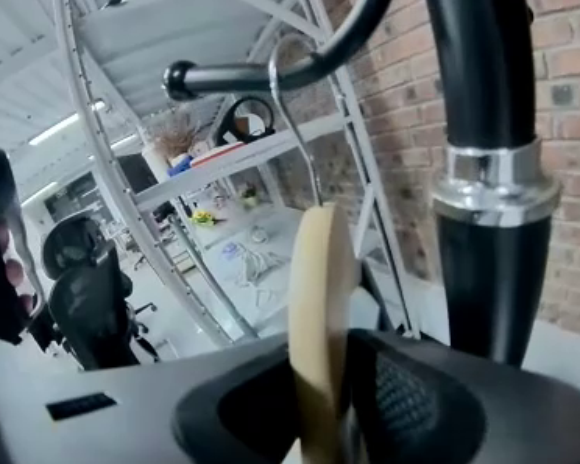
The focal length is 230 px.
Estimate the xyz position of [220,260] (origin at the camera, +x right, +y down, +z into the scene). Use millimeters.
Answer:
(-330, 138, 1133)

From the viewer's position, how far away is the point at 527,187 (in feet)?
0.157

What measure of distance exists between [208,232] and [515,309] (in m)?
1.693

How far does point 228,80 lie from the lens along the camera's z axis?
92 mm

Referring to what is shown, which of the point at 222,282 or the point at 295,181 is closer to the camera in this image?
the point at 222,282

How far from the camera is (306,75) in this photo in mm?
77

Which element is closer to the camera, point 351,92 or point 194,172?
point 194,172

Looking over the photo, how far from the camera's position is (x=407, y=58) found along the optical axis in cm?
42.8

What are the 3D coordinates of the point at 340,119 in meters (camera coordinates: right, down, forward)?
(0.127, -0.300, 0.570)

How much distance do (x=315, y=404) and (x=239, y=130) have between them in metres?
0.764

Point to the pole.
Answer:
(491, 122)

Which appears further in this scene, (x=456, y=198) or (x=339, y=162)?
(x=339, y=162)

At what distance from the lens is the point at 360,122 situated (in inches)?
22.34

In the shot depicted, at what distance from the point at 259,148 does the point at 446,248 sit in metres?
0.487

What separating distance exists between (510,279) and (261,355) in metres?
0.092

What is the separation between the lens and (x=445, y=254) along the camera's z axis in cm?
8.0

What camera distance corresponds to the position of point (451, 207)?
68mm

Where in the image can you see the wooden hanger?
(320,340)

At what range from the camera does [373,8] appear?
0.178ft
